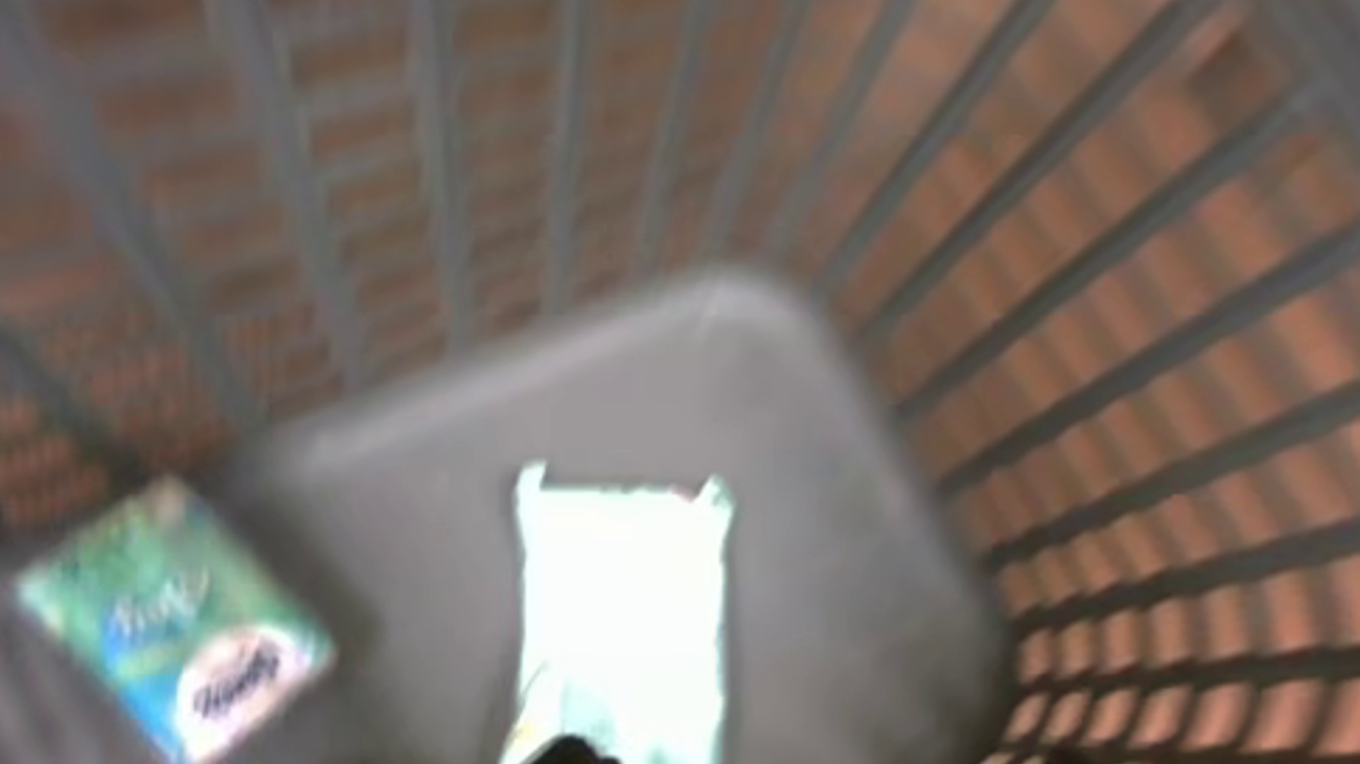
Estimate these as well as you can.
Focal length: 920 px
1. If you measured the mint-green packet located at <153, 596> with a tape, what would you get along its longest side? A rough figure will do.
Roughly 77 millimetres at its longest.
